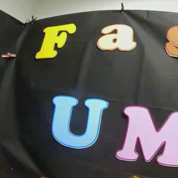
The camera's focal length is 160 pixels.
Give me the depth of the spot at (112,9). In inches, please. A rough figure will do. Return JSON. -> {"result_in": 44}
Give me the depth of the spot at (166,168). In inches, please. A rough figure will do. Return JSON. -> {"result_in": 24}
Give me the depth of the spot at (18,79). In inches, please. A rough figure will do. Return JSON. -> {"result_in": 46}
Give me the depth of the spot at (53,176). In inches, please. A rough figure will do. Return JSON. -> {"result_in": 33}
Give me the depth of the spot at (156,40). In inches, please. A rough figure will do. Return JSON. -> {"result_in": 33}
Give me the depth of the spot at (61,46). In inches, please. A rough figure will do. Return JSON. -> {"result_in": 43}
